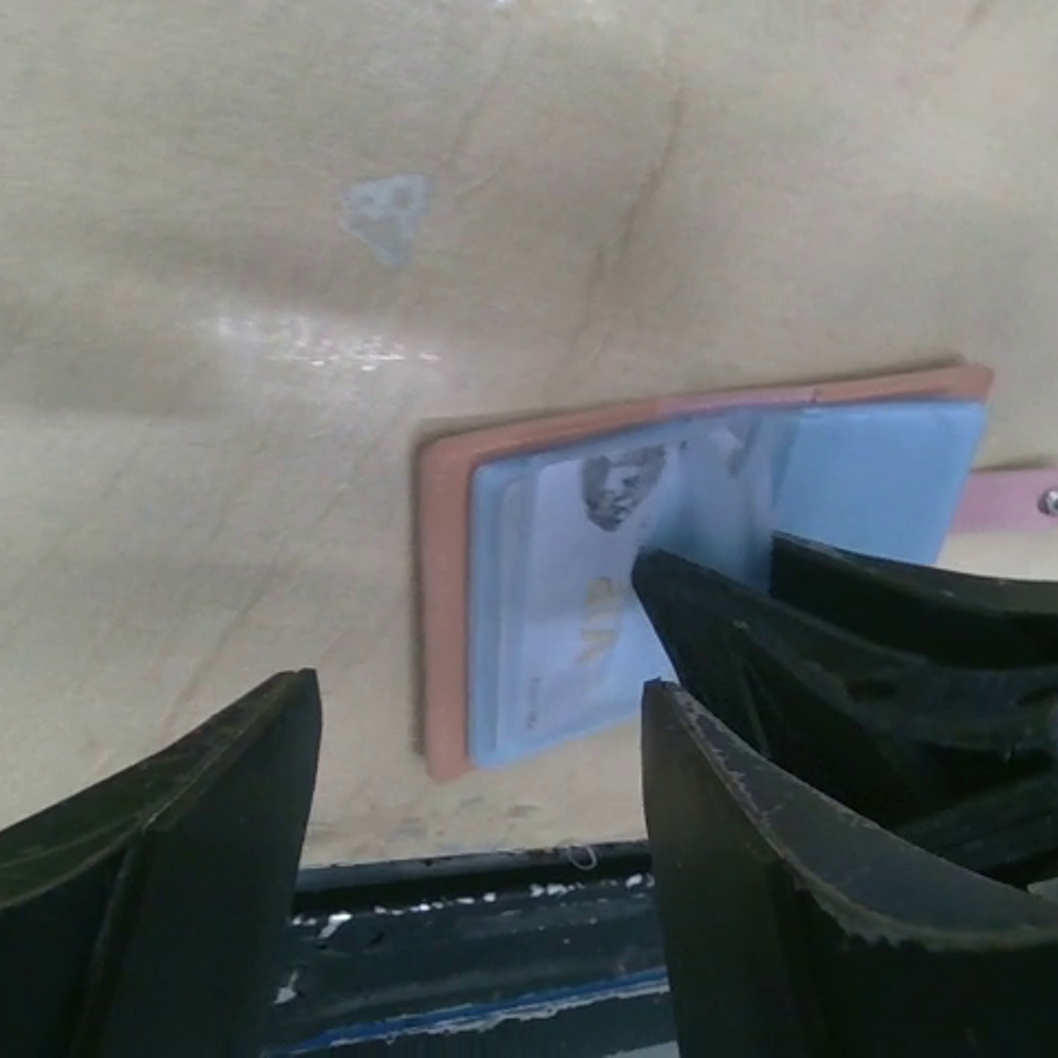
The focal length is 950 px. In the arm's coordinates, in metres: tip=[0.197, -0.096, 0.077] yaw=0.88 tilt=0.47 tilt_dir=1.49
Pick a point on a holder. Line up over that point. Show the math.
Holder: pixel (444, 596)
Spot straight below the gripper: (361, 481)
Offset right in the image ≈ 0.017 m
Offset up in the image ≈ -0.036 m
Image right, in the arm's axes = (cos(yaw), sin(yaw)) = (cos(0.88), sin(0.88)) = (0.637, 0.771)
Image up, in the arm's axes = (-sin(yaw), cos(yaw)) = (-0.771, 0.637)
Move = offset right · image right + offset up · image up = 0.017 · (0.637, 0.771) + (-0.036) · (-0.771, 0.637) = (0.039, -0.010) m
Goal = tip + move = (0.197, -0.096) + (0.039, -0.010) = (0.236, -0.106) m
Distance to move = √(0.039² + (-0.010)²) = 0.040 m
Lined up before the move (within 0.02 m)? 0.040 ≥ 0.02, so no
